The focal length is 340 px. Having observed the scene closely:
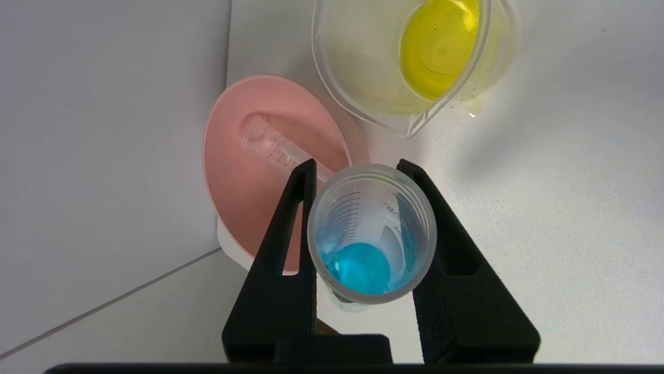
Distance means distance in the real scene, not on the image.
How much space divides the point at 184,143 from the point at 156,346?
0.26m

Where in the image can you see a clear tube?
[275,148]

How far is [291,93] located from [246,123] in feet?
0.23

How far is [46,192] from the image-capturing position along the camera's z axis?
9.83 inches

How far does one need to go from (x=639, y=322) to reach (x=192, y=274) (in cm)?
42.1

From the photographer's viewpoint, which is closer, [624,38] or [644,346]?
[624,38]

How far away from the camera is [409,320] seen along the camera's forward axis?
1.040 feet

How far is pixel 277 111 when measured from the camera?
0.29 metres

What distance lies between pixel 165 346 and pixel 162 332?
0.03 m

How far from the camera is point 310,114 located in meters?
0.28

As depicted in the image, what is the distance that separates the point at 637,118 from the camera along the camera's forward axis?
0.19 m

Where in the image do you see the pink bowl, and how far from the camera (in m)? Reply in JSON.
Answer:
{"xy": [244, 207], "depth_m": 0.305}

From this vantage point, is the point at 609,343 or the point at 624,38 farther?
the point at 609,343

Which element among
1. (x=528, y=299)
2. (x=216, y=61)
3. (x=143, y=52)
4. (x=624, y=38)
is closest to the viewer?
(x=624, y=38)

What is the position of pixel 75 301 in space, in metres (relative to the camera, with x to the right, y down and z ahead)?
(-0.228, 0.105, 0.299)

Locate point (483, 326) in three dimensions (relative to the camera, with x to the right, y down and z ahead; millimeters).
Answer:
(30, 28, 65)

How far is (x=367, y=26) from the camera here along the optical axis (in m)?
0.26

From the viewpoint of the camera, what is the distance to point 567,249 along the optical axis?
0.22 m

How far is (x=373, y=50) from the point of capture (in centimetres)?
25.8

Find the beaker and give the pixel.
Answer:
(410,57)
